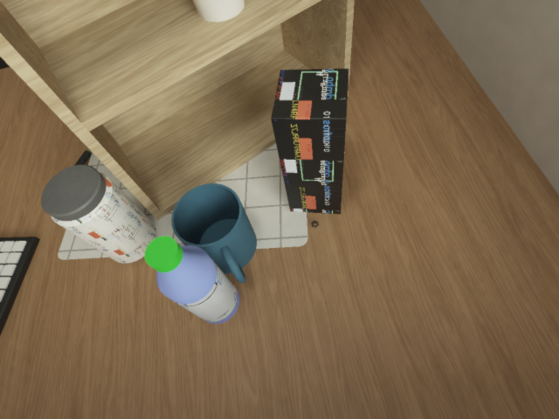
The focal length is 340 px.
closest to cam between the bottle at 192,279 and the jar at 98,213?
Looks like the bottle.

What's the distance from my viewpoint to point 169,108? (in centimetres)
I'd estimate 60.5 cm.

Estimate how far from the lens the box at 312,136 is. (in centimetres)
I'd estimate 34.9 cm.

